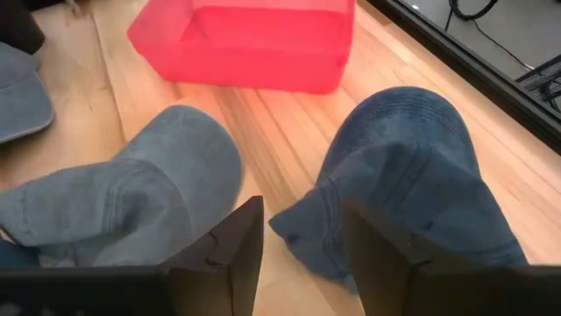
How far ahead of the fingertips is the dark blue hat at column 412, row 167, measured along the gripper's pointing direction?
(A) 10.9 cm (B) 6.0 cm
(A) 10.9 cm
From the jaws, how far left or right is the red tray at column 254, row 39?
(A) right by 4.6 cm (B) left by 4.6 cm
(B) left by 4.6 cm
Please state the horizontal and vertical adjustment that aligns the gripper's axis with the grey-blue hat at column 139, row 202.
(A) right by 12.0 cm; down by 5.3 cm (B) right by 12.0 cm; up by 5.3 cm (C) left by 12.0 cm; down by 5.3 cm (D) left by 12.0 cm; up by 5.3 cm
(C) left by 12.0 cm; down by 5.3 cm
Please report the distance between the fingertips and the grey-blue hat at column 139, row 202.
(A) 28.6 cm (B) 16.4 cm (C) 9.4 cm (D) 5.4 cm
(B) 16.4 cm
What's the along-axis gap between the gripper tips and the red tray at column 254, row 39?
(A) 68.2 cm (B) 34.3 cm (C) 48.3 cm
(B) 34.3 cm
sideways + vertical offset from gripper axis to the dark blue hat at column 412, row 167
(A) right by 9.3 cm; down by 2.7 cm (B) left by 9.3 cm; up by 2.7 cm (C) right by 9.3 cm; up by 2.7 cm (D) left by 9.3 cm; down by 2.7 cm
(A) right by 9.3 cm; down by 2.7 cm
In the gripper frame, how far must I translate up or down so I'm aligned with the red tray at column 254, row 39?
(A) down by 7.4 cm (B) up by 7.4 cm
(B) up by 7.4 cm
